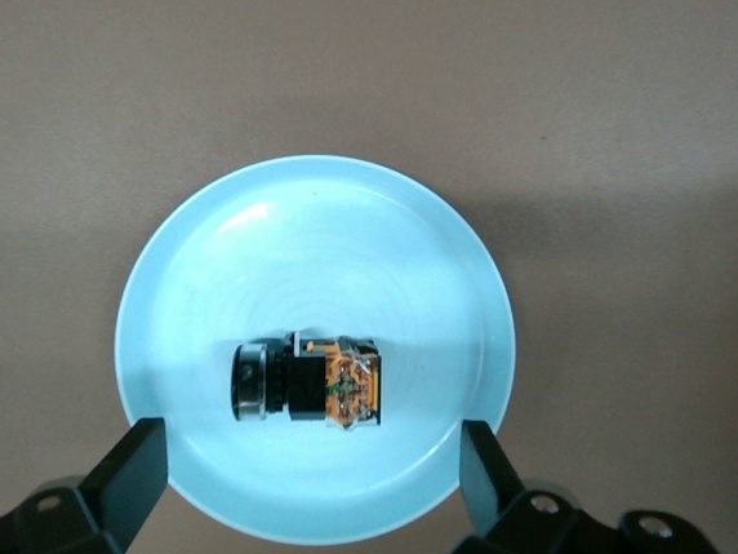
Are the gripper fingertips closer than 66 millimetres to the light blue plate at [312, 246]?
no
